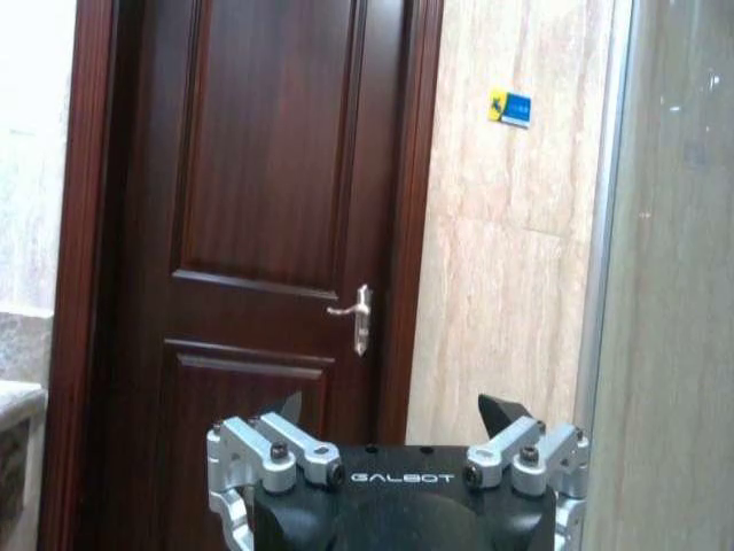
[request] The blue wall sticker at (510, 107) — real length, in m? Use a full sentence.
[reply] The span of the blue wall sticker at (510, 107) along its longest direction is 0.122 metres.
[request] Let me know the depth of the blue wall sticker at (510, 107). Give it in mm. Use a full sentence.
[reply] Seen from the camera, the blue wall sticker at (510, 107) lies at a depth of 1013 millimetres.
